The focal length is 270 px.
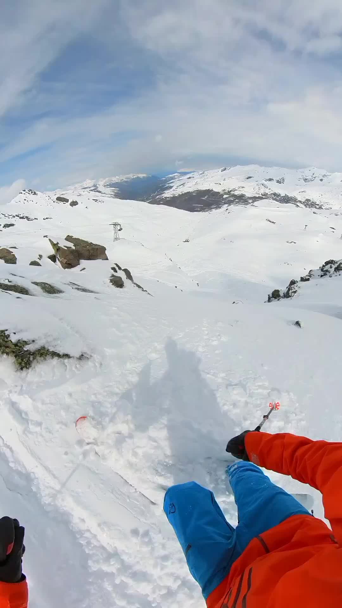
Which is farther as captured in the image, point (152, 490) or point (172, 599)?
point (152, 490)

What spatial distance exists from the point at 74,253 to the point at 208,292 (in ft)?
42.5

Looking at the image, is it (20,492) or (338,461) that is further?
(20,492)

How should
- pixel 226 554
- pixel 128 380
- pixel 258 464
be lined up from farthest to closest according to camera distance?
pixel 128 380 > pixel 258 464 > pixel 226 554

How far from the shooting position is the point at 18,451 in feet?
13.0

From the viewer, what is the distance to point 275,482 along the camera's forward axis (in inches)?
148

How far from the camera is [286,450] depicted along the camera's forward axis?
222 centimetres

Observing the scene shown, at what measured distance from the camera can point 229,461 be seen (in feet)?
13.1

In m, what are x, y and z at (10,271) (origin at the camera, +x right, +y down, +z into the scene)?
(-7.12, -1.44, 11.91)

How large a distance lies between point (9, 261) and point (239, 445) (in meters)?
17.1

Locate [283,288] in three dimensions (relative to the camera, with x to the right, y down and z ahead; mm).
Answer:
(13440, -1909, 32031)

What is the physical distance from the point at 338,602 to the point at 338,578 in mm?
84

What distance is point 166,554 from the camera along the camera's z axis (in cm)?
310

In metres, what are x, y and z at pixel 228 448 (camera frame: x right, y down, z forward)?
(0.67, 1.67, 3.11)

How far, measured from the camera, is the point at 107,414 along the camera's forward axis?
4461mm

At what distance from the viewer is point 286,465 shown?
7.18 feet

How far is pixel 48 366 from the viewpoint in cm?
516

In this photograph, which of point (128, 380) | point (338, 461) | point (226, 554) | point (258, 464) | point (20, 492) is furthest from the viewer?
point (128, 380)

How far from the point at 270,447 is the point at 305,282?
22.7 m

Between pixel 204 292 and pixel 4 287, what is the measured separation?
16.6 metres

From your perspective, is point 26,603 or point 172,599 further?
point 172,599

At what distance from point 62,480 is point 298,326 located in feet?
24.7

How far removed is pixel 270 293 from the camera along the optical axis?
93.9ft
